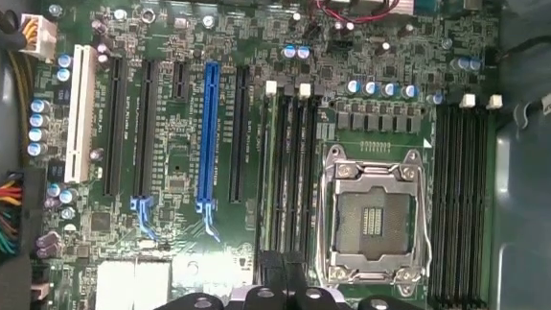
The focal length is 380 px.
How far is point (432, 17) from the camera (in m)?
0.271
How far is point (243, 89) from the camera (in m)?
0.250
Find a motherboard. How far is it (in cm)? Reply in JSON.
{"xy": [211, 135], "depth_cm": 25.0}
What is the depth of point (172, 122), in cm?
25.2
